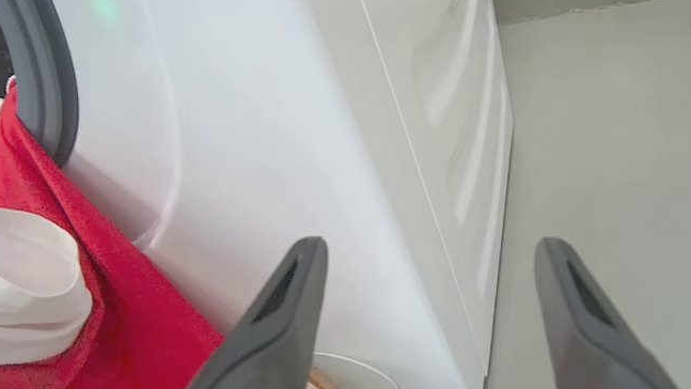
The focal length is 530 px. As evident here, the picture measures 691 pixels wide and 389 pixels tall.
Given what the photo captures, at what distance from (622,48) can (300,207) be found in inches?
30.36

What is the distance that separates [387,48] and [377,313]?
17.5 centimetres

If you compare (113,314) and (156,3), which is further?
(113,314)

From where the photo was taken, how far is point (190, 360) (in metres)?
0.391

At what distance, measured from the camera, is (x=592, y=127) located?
715mm

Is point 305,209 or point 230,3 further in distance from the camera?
point 305,209

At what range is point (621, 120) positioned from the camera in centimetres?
70.8

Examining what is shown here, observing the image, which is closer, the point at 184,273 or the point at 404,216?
the point at 404,216

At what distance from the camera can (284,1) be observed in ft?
0.703

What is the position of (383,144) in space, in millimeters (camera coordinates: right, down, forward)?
(20, -26, 278)

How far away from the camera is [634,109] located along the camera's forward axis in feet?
2.347

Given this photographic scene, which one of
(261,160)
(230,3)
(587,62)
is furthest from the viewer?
(587,62)

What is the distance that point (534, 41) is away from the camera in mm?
946

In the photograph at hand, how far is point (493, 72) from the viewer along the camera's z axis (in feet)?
2.053

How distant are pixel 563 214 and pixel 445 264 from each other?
31.4 cm

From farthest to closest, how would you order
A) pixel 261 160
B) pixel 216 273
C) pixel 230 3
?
pixel 216 273 > pixel 261 160 > pixel 230 3

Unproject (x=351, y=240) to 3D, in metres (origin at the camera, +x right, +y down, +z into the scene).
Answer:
(0.004, 0.028, 0.309)

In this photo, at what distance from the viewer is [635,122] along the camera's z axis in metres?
0.698

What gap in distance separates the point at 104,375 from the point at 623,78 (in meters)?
0.781

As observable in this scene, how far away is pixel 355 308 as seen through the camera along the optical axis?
359 mm

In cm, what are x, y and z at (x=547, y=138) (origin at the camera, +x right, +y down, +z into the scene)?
(28.7, -8.0, 72.5)

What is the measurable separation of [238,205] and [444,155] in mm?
155

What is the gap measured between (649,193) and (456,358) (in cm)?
37.2
